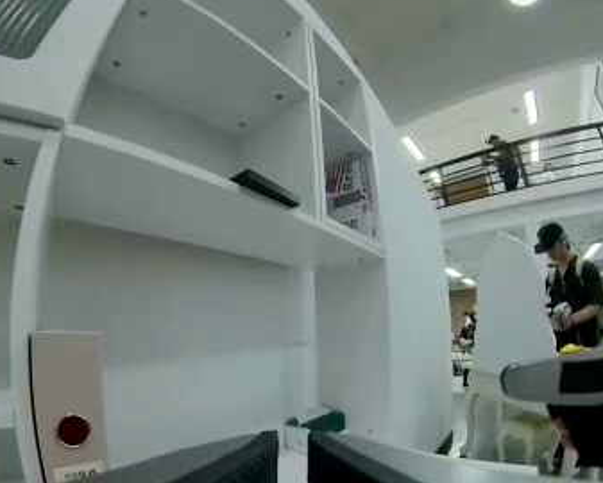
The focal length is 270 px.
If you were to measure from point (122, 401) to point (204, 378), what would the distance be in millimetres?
183

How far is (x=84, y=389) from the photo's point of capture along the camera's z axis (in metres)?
0.16

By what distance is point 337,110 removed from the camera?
36.84 inches

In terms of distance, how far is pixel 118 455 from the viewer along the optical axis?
0.33 m

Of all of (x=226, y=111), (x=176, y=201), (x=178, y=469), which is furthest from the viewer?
(x=226, y=111)

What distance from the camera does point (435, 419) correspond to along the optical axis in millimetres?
1615

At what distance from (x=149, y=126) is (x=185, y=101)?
10.1 cm

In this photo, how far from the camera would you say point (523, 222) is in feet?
11.78

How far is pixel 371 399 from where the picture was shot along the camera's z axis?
63.0 centimetres

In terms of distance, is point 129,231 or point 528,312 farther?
point 528,312

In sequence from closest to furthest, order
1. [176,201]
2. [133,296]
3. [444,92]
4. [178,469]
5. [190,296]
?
[178,469], [176,201], [133,296], [190,296], [444,92]

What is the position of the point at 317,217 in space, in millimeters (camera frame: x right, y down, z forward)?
(29, -45, 500)

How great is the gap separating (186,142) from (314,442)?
2.195 ft

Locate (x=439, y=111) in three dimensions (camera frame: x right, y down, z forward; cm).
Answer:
(266.1, -262.8, 495.0)

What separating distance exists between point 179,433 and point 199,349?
187 mm

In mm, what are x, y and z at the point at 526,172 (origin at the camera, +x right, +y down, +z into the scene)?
(3879, -1368, 4008)

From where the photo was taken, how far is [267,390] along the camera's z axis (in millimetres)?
637

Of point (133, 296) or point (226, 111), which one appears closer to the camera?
point (133, 296)

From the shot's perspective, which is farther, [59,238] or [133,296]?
[133,296]

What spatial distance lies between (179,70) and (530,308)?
1845 millimetres

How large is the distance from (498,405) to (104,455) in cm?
246.4

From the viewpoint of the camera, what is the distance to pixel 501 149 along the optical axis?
4318 mm

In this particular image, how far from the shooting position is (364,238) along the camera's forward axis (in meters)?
0.64
